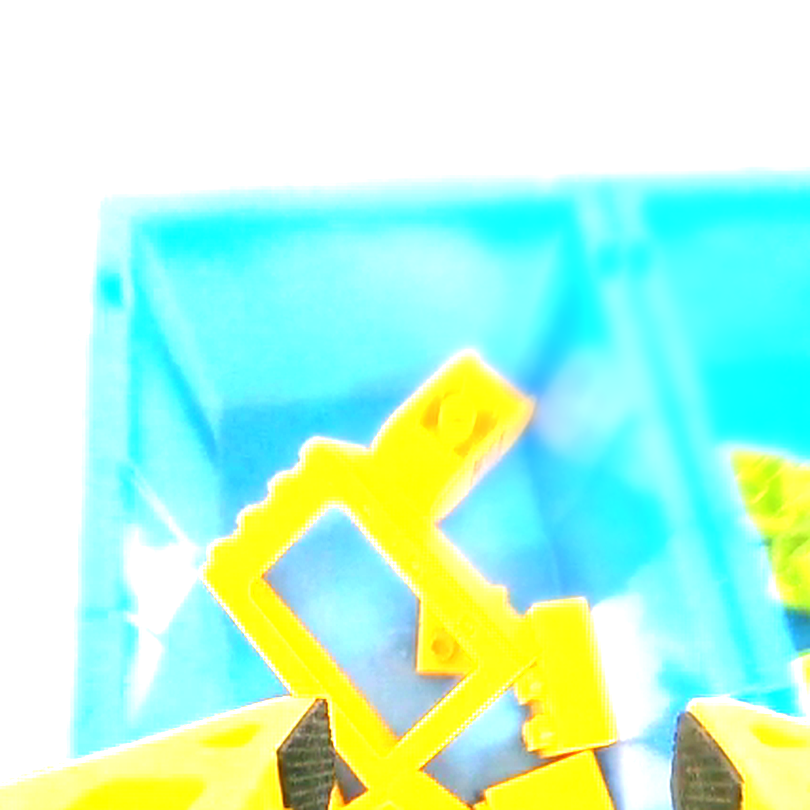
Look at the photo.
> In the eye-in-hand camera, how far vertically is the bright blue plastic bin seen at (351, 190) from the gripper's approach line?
46 millimeters up
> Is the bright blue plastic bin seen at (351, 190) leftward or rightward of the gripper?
Left
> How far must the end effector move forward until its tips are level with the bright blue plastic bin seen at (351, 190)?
~168 millimeters
